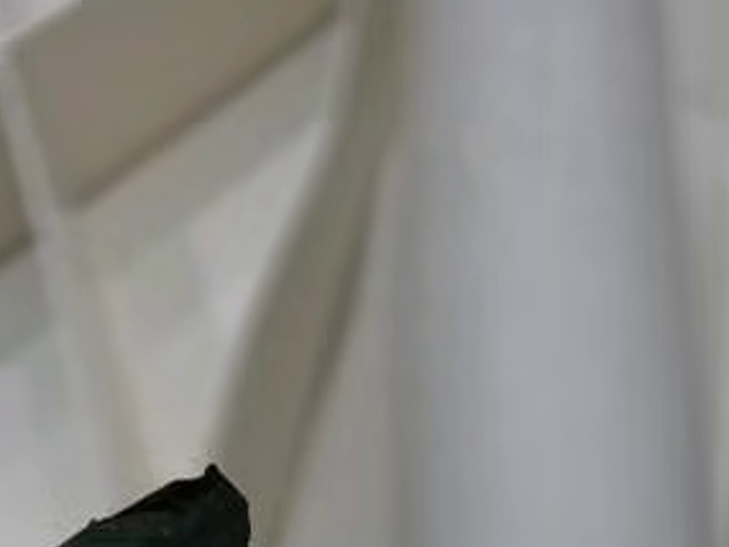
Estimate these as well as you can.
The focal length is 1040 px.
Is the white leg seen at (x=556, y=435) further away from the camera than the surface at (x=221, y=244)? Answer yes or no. no
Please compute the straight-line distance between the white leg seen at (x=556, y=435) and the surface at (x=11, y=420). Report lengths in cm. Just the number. 8.9
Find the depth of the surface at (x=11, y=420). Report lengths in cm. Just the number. 16.5
